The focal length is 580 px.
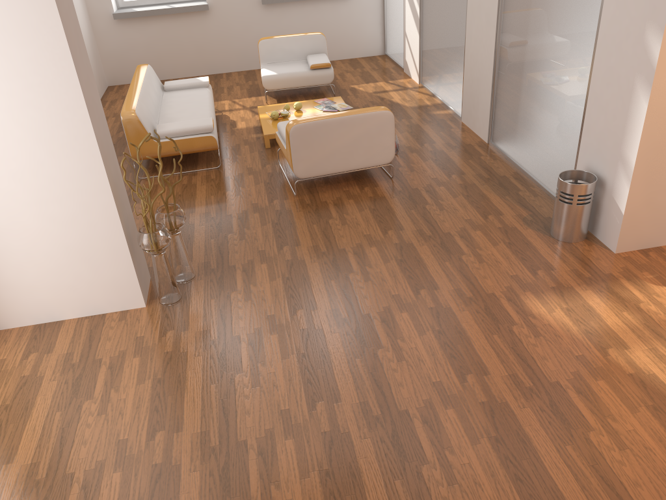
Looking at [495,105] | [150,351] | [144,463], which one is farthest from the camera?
[495,105]

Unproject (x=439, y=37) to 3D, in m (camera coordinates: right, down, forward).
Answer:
(1.23, -2.46, 6.67)

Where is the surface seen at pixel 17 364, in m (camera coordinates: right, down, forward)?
(-1.83, 0.67, 3.36)

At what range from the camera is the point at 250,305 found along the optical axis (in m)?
3.70

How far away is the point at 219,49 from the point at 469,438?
24.7 feet

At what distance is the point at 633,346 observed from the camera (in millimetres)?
3142

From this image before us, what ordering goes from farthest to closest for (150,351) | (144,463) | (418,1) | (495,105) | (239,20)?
(239,20)
(418,1)
(495,105)
(150,351)
(144,463)

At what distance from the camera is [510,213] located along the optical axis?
4.49 metres

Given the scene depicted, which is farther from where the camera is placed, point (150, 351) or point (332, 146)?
point (332, 146)

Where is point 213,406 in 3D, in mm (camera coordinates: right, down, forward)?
(-615, 806, 2973)

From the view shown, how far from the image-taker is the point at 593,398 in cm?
284

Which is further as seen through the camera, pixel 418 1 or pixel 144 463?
pixel 418 1

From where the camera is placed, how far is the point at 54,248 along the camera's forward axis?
3.44 meters

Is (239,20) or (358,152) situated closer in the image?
(358,152)

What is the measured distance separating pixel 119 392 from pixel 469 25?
4711 mm

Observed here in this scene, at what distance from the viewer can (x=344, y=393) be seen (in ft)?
9.80

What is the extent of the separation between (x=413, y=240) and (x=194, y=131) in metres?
2.50

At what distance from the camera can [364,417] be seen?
284 centimetres

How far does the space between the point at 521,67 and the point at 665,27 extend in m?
1.74

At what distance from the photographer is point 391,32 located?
8.61 meters

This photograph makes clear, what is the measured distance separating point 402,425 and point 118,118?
5971mm

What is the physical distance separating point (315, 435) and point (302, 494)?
0.32m

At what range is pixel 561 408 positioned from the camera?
110 inches
